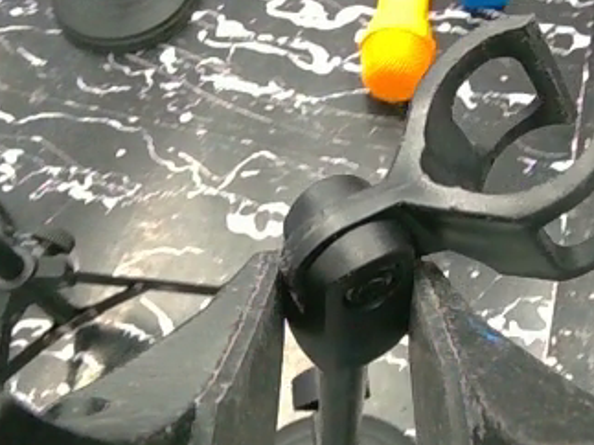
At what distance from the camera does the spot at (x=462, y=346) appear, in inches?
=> ~3.8 in
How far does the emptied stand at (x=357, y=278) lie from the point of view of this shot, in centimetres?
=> ~12.5 cm
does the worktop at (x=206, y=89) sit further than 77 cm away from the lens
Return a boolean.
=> False
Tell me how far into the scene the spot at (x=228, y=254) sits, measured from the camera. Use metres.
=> ~0.446 m
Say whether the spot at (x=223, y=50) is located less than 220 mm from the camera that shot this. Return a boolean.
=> False
